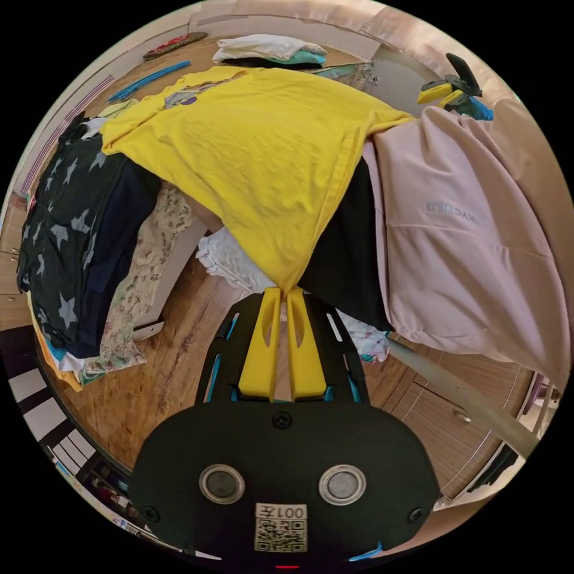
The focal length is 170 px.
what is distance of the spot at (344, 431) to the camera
4.2 centimetres
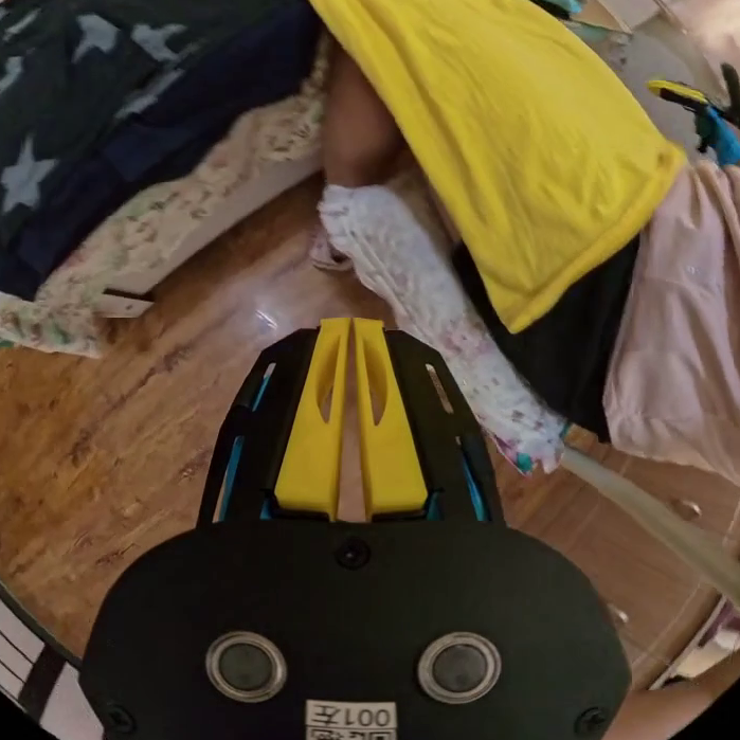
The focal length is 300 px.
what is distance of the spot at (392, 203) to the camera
33.6 centimetres
